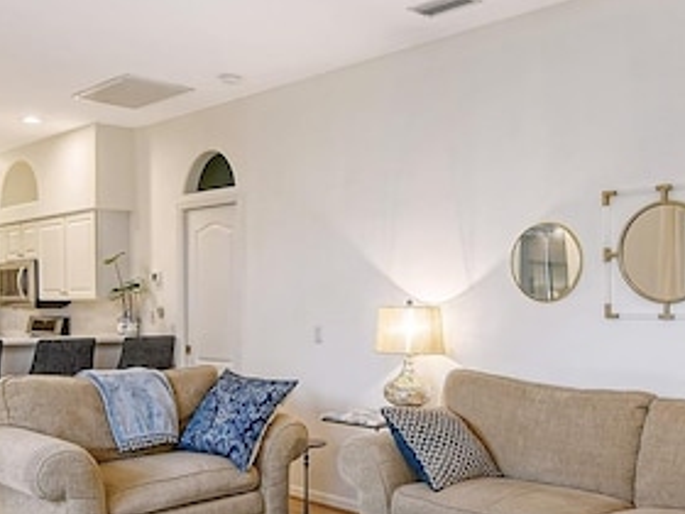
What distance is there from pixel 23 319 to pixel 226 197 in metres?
3.31

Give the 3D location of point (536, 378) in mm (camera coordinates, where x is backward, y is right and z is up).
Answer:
(-4157, 983, -616)

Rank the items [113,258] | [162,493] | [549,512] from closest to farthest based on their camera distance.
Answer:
[549,512] → [162,493] → [113,258]

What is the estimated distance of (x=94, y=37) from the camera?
4.70 m

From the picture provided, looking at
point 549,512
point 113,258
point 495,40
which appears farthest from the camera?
point 113,258

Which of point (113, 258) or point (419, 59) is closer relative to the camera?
point (419, 59)

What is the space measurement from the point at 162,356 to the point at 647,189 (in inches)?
147

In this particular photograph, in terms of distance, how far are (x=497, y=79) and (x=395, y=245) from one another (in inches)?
43.6

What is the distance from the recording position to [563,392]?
12.2ft

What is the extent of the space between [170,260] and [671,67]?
409cm

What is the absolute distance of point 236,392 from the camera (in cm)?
435

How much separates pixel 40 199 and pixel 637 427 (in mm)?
5709

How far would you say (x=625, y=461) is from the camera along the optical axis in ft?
11.1

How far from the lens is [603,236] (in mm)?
3948

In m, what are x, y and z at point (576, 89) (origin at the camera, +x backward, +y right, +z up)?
(-4.09, 1.13, 0.80)

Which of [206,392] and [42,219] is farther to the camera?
[42,219]

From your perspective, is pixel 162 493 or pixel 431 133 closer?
pixel 162 493

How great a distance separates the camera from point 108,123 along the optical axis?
22.5 ft

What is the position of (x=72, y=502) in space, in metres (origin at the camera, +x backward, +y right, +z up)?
(-3.44, -1.14, -1.04)

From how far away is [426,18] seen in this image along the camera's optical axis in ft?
14.5

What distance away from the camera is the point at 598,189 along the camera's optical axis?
157 inches

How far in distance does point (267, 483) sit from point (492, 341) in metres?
1.39

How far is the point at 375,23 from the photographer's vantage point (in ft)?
14.7
